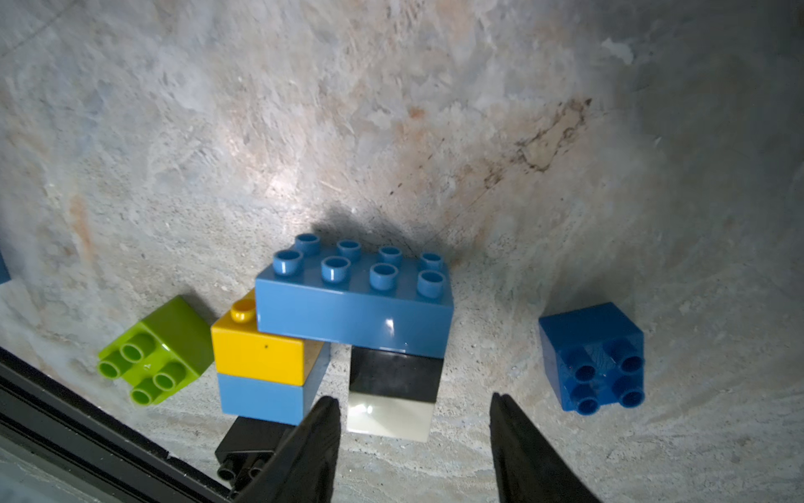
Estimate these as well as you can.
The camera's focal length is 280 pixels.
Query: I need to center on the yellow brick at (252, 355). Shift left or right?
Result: left
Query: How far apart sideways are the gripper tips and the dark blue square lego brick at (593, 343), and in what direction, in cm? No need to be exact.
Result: right by 7
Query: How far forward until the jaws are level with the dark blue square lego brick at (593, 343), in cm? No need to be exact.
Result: 2
